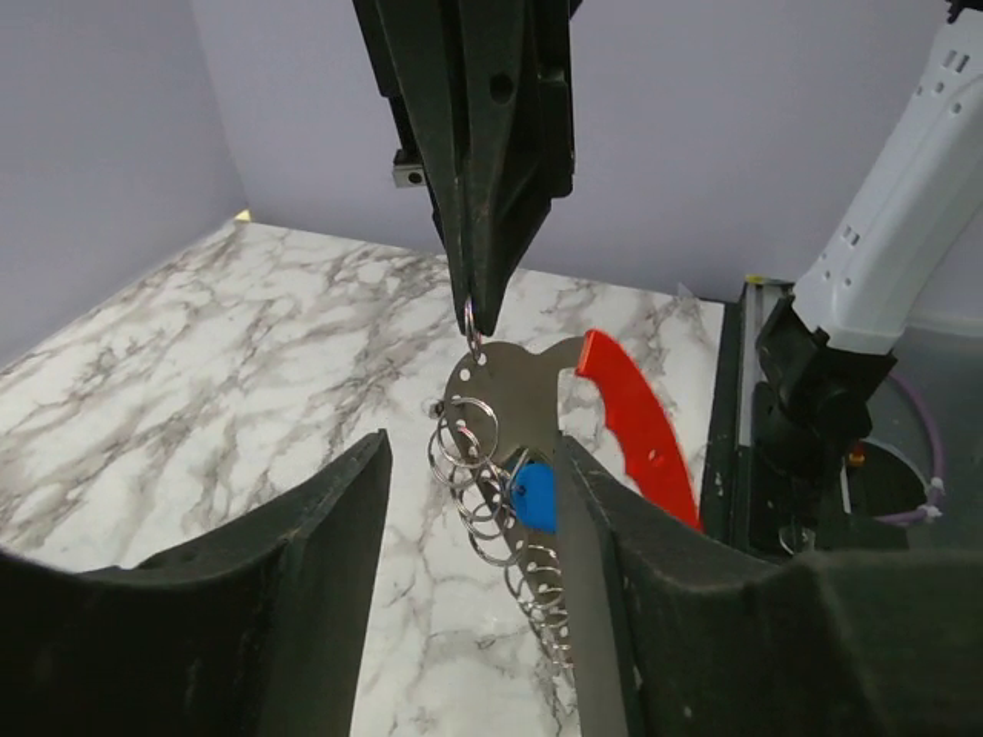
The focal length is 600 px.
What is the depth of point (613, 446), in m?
0.537
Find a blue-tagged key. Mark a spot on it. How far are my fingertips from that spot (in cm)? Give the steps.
Where the fingertips would meet: pixel (469, 451), depth ~ 14.9 cm
Blue-tagged key: pixel (533, 495), depth ~ 20.6 cm
Forward = object depth - fingertip depth = 20.6 - 14.9 = 5.7 cm
Right of the fingertips ~ 1.9 cm
Down from the fingertips ~ 2.2 cm
Total distance = sqrt(forward**2 + right**2 + down**2) = sqrt(5.7**2 + 1.9**2 + 2.2**2) = 6.4 cm
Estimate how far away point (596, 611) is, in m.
0.089
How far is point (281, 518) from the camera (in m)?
0.093
